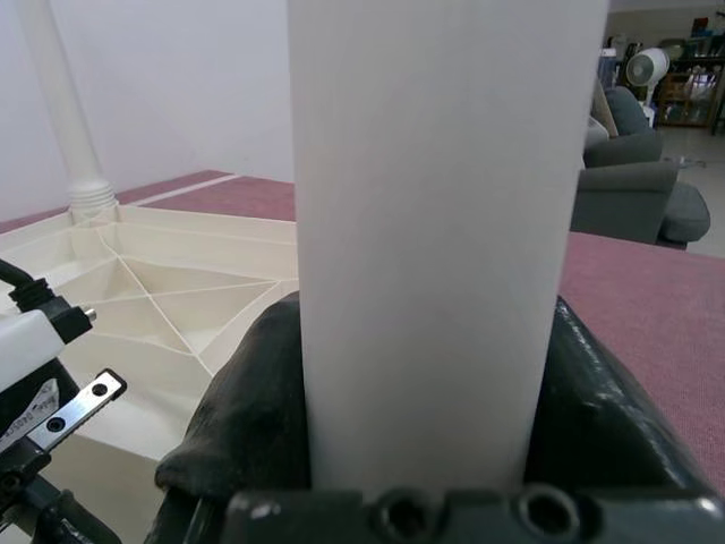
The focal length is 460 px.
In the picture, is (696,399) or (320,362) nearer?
(320,362)

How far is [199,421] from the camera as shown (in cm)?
5.8

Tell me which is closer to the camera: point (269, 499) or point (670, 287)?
point (269, 499)

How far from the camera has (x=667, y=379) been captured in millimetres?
298

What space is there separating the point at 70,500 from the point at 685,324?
409 mm

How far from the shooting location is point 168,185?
2.574 feet

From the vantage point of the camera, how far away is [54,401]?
17.9 centimetres

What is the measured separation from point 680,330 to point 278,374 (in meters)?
0.388

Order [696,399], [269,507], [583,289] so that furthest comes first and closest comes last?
[583,289] → [696,399] → [269,507]

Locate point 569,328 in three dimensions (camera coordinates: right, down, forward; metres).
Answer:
(0.029, 0.009, 0.065)

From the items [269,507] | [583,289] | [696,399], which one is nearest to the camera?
[269,507]

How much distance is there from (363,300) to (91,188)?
0.612 metres

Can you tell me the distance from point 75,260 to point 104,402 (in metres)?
0.359

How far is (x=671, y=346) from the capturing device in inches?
13.12

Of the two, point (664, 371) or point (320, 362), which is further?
point (664, 371)

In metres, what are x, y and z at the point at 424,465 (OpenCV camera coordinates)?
(0.008, 0.026, 0.061)

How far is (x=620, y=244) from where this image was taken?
52.4 centimetres

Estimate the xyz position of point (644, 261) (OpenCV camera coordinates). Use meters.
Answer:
(0.289, -0.006, 0.478)

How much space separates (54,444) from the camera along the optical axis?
0.178 m

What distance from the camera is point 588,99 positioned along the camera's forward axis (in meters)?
0.062

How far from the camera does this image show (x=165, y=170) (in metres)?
0.826

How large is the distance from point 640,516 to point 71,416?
0.200 meters

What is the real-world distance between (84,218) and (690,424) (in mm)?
600
